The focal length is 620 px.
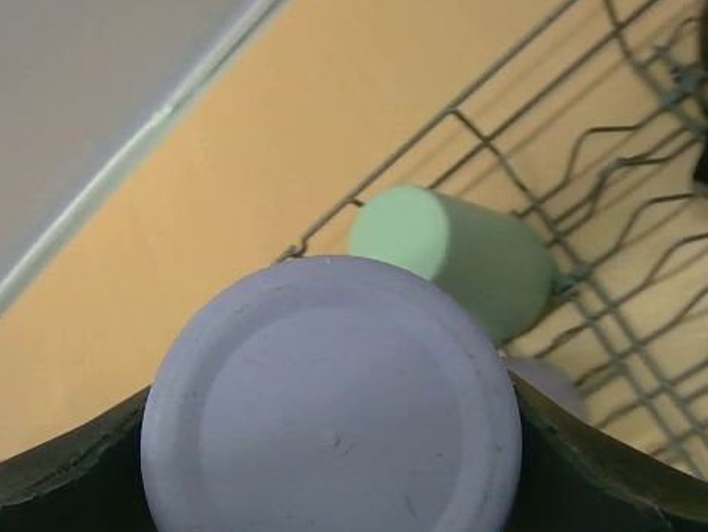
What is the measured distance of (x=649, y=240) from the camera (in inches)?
14.88

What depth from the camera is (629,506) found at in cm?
6.7

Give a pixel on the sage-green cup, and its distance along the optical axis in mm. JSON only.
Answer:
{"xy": [460, 257], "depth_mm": 308}

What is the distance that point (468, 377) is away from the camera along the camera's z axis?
0.324ft

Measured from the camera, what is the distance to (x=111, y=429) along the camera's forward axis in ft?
0.351

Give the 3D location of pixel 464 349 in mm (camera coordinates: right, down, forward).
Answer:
(18, 14, 100)

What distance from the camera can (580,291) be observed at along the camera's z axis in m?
0.393

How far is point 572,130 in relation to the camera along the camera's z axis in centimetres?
41.7

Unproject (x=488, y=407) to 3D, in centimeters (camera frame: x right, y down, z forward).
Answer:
(2.2, 2.3, 9.8)

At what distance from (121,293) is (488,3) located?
0.449 meters

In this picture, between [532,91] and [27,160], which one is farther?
[27,160]

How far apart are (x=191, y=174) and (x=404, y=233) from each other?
369 millimetres

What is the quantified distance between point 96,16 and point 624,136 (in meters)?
0.455

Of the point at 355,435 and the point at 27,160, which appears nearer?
the point at 355,435

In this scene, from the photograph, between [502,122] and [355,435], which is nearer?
[355,435]

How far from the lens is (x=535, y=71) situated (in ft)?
1.450

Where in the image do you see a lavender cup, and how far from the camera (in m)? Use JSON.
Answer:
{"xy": [332, 468], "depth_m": 0.095}

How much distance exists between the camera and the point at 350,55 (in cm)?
53.7

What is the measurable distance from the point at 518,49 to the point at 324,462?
0.315 meters
